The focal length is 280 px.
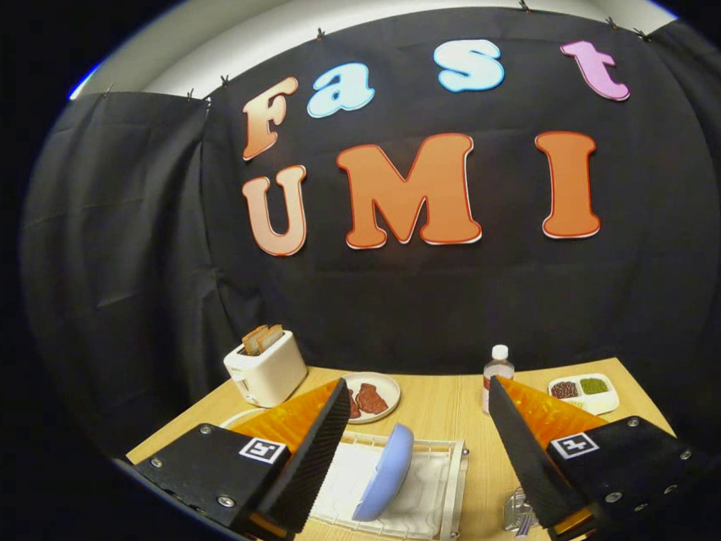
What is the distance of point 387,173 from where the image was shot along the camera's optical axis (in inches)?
25.09

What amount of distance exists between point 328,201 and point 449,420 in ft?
2.214

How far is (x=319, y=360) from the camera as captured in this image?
910 millimetres

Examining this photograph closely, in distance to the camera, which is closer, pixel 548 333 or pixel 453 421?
pixel 453 421

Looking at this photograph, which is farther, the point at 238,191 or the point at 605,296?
the point at 238,191

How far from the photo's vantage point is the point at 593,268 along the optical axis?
48.2 cm

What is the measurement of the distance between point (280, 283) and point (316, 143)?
0.505 meters

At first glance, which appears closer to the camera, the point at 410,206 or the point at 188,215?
the point at 410,206

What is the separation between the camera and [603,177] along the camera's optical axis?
0.418 meters

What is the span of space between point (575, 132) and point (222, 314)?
4.253ft

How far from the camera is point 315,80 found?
0.658 meters

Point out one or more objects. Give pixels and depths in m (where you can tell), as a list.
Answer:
- white dish rack [450,494]
- blue plate [385,470]
- toaster [264,367]: 0.565 m
- bottle [497,369]: 0.420 m

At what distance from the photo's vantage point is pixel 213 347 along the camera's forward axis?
0.941m

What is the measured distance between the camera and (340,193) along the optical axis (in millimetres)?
709

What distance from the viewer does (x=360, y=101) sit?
61.9 cm

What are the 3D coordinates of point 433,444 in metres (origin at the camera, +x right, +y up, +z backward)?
(0.099, -0.323, -0.352)

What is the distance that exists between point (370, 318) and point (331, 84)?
79.8 centimetres

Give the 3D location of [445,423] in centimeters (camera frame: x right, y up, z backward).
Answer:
(15.5, -35.7, -46.2)
